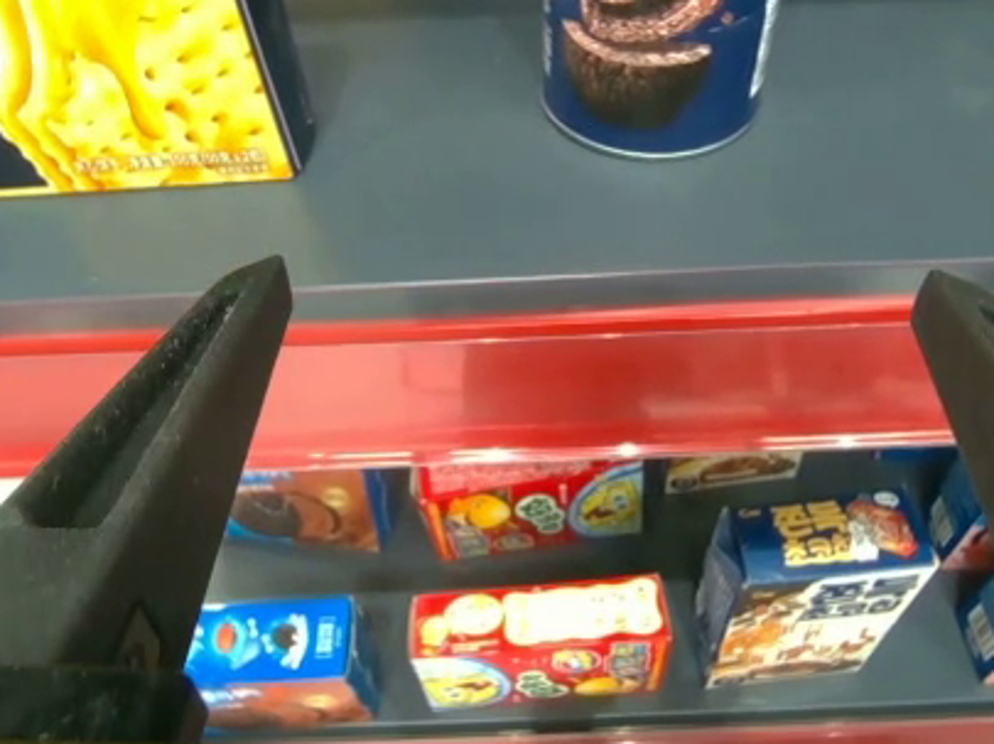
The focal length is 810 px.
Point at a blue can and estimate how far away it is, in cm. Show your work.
Pixel: (656, 11)
Edge pixels: (544, 20), (768, 24)
Size in pixels = √((768 − 544)² + (24 − 20)²) = 224 px
Actual size ≈ 6.1 cm
Distance from the camera = focal length × actual size / size in pixels = 810 × 6.1 / 224 = 22.1 cm
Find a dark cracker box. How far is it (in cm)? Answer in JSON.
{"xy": [25, 35], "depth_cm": 20.3}
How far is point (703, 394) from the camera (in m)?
0.218
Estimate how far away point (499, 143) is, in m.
0.246
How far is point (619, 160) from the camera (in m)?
0.240
